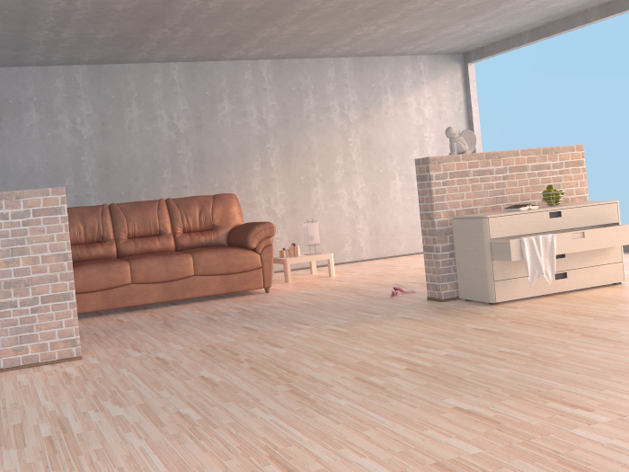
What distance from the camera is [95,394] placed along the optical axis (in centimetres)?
388

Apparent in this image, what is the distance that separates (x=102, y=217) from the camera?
24.5 ft

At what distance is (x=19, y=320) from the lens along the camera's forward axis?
470 centimetres

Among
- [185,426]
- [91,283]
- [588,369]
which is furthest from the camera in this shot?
[91,283]

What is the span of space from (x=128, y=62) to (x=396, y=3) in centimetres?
311

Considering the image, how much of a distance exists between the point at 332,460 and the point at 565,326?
2329mm

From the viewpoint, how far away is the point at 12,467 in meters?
2.85

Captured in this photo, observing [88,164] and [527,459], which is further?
[88,164]

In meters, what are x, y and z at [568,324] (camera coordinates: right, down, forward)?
(1.43, 0.50, 4.59)

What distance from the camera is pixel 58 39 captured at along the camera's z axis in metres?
7.00

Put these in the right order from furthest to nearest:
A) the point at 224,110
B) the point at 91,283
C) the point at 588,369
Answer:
the point at 224,110
the point at 91,283
the point at 588,369

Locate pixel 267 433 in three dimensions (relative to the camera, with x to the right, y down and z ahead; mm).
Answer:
(-176, 733, 2986)

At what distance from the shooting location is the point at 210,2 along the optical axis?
6262 mm

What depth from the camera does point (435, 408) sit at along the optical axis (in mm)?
3129

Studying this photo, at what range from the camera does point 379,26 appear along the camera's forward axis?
791 centimetres

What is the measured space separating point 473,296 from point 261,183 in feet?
13.2

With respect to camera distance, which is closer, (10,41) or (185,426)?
(185,426)

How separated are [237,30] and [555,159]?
3.14 metres

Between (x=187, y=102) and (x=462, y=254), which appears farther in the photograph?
(x=187, y=102)

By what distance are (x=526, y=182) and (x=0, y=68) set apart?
17.6ft

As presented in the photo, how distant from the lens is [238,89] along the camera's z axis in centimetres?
902

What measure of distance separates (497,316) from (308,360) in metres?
1.43

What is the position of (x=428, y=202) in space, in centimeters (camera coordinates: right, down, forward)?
(83, -25, 586)
